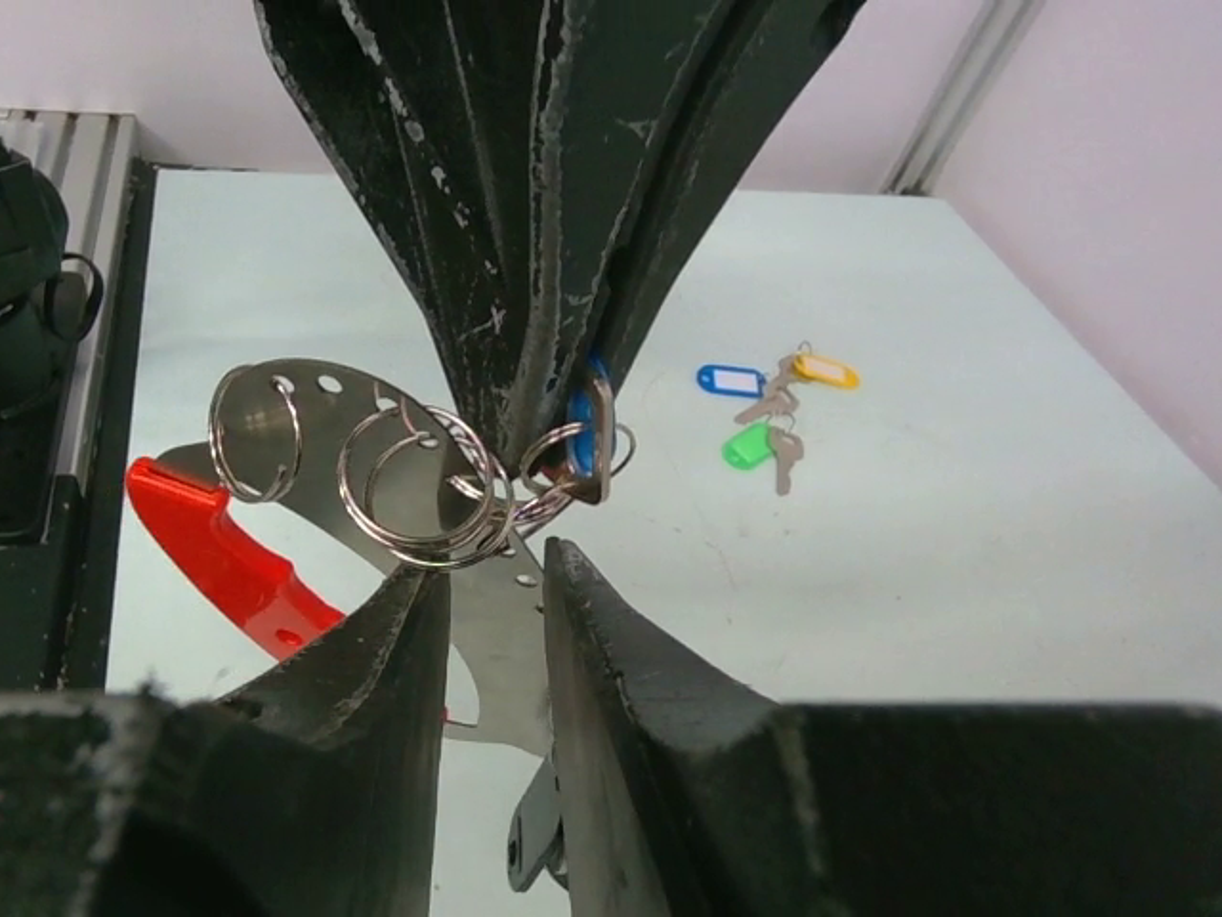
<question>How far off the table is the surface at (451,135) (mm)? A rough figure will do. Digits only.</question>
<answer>300</answer>
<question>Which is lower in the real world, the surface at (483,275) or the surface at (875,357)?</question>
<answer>surface at (875,357)</answer>
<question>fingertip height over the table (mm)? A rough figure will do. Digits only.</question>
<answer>230</answer>
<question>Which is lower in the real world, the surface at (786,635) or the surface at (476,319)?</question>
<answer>surface at (786,635)</answer>
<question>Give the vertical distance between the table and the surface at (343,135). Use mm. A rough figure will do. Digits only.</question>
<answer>292</answer>
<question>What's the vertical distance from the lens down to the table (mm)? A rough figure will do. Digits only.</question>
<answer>352</answer>
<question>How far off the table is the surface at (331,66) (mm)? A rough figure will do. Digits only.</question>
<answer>300</answer>
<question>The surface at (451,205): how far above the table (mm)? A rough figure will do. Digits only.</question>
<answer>291</answer>
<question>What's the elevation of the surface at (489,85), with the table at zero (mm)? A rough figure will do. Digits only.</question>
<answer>309</answer>
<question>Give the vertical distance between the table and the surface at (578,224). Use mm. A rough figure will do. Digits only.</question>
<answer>303</answer>
